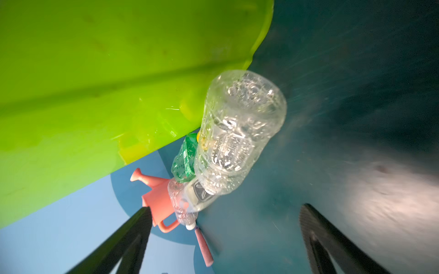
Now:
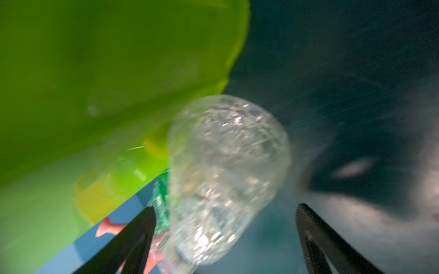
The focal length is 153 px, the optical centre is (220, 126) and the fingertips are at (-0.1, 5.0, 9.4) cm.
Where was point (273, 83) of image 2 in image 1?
[283, 66]
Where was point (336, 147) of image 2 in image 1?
[320, 116]
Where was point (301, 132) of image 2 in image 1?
[298, 104]
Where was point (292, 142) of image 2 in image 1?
[289, 111]
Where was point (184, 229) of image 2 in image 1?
[207, 155]
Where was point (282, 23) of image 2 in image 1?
[295, 22]
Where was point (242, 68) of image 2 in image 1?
[263, 52]
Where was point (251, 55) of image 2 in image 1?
[270, 43]
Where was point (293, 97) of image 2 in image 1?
[296, 77]
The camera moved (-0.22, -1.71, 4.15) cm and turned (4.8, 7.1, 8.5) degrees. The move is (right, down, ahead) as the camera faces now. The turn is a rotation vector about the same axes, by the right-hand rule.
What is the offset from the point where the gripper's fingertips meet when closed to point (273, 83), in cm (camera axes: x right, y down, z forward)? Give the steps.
Match in image 1: (283, 66)
Lens distortion: small, but non-square pixels can throw off triangulation
Depth ≈ 8.9 cm
Right of the camera ≈ 3.1 cm
Down from the camera ≈ -2.3 cm
Offset = (right, down, depth) - fingertips = (3.1, -2.3, 8.9) - (-0.1, 5.0, 9.4) = (3.2, -7.3, -0.5) cm
Would closing now pinch that exact spot? no
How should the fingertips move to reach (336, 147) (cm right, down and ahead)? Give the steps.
Match in image 1: (320, 116)
Lens distortion: small
With the camera's turn undone = (320, 116) rotated by (-4.8, -7.1, -8.5) degrees = (293, 117)
Disparity in x = 293 - 336 = -43 px
Pixels from centre = 293 - 220 = 73 px
Depth = (focal length · move right - pixels from centre · move ahead) / disparity = (153 · (-0.22) - 73 · 4.15) / (-43) = (-33.66 - 302.95) / (-43) = -336.61 / (-43) = 7.8 cm
Right of the camera = (x - centre x) · depth / focal length = (336 - 220) · 7.8 / 153 = 5.9 cm
Down from the camera = (y - centre y) · depth / focal length = (147 - 126) · 7.8 / 153 = 1.1 cm
Offset = (right, down, depth) - fingertips = (5.9, 1.1, 7.8) - (-0.1, 5.0, 9.4) = (6.0, -3.9, -1.6) cm
Would closing now pinch that exact spot? no
